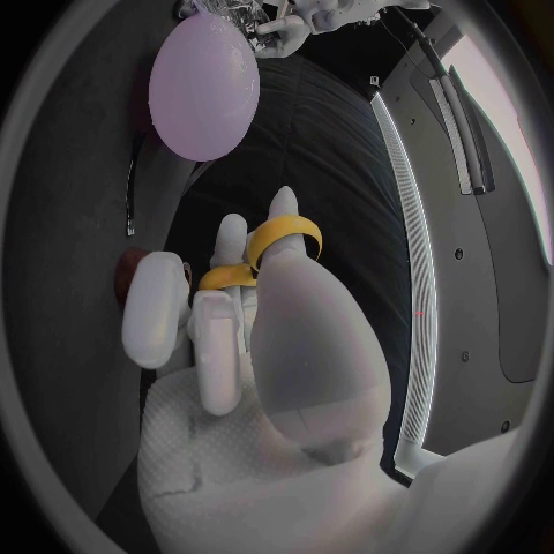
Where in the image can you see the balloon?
(206,87)

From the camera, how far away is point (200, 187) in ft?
2.190

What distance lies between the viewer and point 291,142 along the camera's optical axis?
0.898 m

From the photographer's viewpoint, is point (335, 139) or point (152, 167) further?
point (335, 139)

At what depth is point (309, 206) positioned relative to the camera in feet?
2.811

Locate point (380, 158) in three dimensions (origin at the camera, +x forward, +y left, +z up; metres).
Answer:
(1.299, -1.202, 1.057)

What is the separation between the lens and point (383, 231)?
1.091m

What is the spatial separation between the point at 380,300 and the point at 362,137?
1.385 m

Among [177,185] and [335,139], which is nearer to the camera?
[177,185]

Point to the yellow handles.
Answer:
[277,241]

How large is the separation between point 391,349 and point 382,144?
6.245 ft

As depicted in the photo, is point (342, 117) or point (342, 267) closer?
point (342, 267)

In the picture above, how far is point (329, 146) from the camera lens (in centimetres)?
102.5

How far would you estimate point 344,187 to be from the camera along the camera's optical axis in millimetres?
994

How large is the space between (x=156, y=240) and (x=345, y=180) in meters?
1.204

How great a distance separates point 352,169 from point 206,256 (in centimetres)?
123.1

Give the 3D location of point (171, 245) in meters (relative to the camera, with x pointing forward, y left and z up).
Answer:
(0.587, 0.439, 0.110)

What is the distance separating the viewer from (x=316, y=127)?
3.353 feet

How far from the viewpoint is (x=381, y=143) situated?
1395mm
